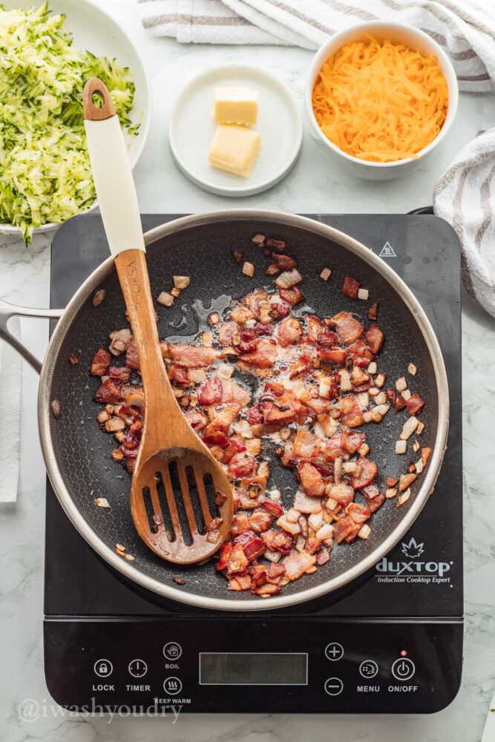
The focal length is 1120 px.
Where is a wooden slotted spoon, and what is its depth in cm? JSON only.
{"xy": [165, 415], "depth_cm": 70.6}
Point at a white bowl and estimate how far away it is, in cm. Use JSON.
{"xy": [395, 37], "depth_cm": 80.3}
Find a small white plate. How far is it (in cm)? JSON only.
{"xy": [202, 130], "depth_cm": 82.0}
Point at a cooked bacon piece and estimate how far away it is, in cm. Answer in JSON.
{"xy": [191, 355], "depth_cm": 76.5}
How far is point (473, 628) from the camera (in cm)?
79.3
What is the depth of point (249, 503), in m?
0.75
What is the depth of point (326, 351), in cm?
75.9
